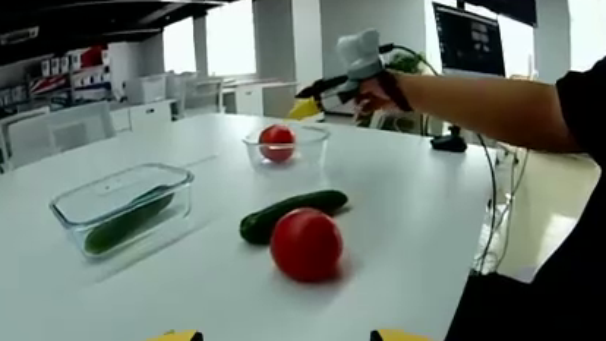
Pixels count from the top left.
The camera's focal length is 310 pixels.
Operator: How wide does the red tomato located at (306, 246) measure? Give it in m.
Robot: I'd put it at 0.068 metres.
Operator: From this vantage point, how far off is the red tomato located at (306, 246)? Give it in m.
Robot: Maybe 0.276 metres.
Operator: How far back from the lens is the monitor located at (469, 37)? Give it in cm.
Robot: Estimated at 81.7 centimetres.
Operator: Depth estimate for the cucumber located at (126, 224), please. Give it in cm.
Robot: Roughly 32.9 centimetres from the viewpoint.
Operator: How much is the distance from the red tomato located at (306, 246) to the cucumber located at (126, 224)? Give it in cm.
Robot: approx 21.2 centimetres
